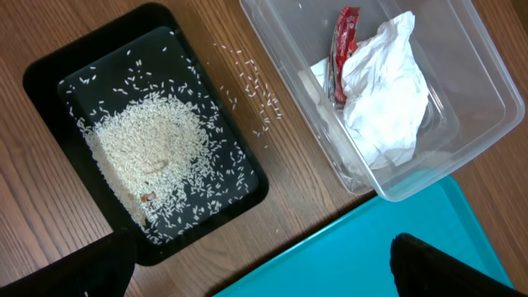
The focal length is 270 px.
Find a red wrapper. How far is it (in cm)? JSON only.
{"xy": [343, 44], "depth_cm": 34.2}
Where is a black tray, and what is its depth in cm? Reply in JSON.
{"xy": [87, 53], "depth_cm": 32.9}
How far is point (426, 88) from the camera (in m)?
0.35
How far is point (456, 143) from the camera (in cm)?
36.3
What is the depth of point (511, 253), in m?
0.40
